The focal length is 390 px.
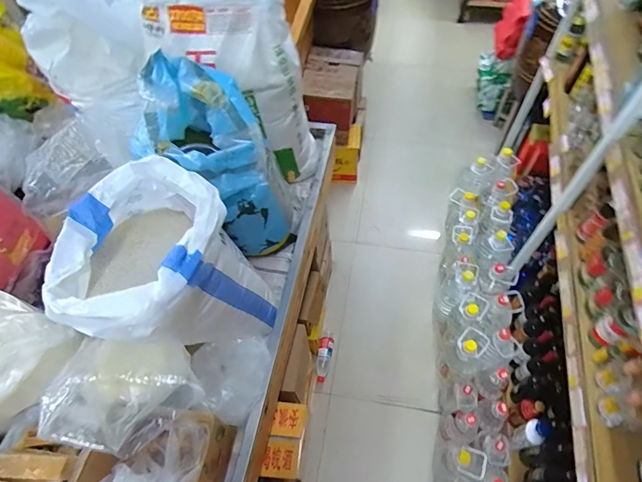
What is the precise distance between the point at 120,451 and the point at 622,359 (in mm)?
1088

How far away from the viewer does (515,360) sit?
4.773 feet

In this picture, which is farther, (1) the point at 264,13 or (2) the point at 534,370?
(2) the point at 534,370

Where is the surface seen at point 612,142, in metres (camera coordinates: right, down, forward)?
(0.805, -0.264, 1.085)

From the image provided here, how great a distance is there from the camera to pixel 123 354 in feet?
2.428

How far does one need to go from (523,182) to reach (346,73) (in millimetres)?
1060

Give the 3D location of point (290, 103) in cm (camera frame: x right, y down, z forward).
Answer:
(-7.6, -35.2, 107.2)

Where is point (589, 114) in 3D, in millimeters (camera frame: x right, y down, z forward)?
(992, -456, 1469)

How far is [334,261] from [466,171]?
0.825 meters

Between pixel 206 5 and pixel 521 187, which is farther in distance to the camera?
pixel 521 187

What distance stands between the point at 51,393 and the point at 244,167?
0.535m

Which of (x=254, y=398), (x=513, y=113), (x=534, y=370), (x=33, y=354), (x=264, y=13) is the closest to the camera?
(x=33, y=354)

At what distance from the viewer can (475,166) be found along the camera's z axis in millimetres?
1984

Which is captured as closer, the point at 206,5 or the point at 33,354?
the point at 33,354

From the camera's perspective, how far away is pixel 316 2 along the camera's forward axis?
2149mm

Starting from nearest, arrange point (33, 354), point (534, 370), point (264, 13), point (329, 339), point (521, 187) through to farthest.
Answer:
point (33, 354) → point (264, 13) → point (534, 370) → point (329, 339) → point (521, 187)

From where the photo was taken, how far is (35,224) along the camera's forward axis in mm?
1019

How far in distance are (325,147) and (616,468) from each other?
122.9cm

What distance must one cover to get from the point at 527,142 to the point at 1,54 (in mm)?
2266

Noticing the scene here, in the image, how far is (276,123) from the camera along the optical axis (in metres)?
1.082

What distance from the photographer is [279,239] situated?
1088mm

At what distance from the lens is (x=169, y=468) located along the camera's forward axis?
728 mm

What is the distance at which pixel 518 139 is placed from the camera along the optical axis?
218.9 cm
